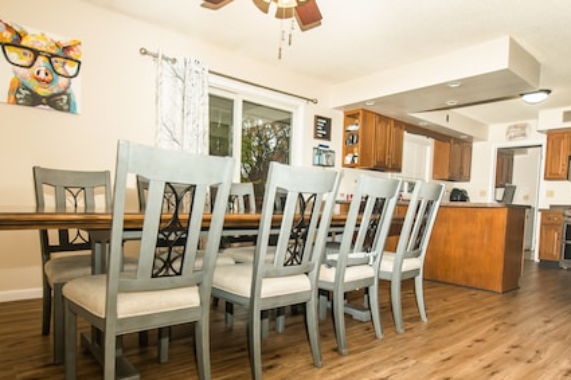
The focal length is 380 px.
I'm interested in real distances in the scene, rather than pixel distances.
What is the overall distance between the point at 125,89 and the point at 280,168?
2.44 metres

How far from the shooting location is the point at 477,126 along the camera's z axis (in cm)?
704

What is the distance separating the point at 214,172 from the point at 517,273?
3.88m

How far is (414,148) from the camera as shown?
6767 mm

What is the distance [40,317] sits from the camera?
2.40m

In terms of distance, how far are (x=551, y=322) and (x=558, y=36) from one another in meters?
2.58

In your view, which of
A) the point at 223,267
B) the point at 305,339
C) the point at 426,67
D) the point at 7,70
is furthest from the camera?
the point at 426,67

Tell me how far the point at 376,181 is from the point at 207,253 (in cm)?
105

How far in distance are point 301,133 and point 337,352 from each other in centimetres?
334

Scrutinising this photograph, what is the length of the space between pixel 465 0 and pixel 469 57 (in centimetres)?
94

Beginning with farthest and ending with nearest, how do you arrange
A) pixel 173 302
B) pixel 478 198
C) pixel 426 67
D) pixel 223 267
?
pixel 478 198
pixel 426 67
pixel 223 267
pixel 173 302

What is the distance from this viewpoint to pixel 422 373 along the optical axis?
6.10 ft

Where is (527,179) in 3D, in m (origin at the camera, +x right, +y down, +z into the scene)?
(4.67, -0.17, 7.67)

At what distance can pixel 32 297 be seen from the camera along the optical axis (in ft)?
9.47

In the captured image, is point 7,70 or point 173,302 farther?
point 7,70

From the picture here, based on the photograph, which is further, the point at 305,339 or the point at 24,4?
the point at 24,4

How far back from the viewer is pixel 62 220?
1328mm

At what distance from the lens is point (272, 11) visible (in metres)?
3.44

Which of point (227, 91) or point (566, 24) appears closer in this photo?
point (566, 24)

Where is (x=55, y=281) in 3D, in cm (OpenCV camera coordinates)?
(-110, 44, 174)

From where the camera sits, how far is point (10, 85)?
2808 millimetres

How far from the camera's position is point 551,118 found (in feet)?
20.6

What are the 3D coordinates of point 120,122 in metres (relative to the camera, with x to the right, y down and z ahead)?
(-1.47, -0.59, 3.37)
